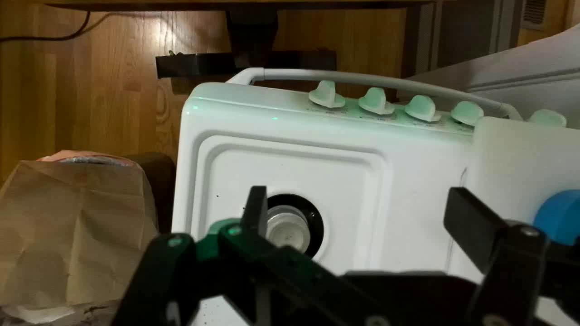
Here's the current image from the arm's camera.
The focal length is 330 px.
1. I need to know: is the stove at (412, 190) nearer the camera than the spot at pixel (43, 202) is? Yes or no?
Yes.
2. What is the distance between the camera and the spot at pixel (399, 16) in cm? Roughly is fine. Write numbers in words.
One hundred thirty-one centimetres.
3. Does the spot at pixel (146, 292) lie farther from the camera than the spot at pixel (87, 42)? Yes or no?
No.
4. how far is the stove at (412, 190) from the spot at pixel (146, 292) in real life
[cm] Roughly is fine. Write numbers in words.
Thirty-nine centimetres.
5. Give me the range from the camera to the spot at pixel (382, 220). [cm] Roughly is fine. Write numbers in words.
Forty-two centimetres.
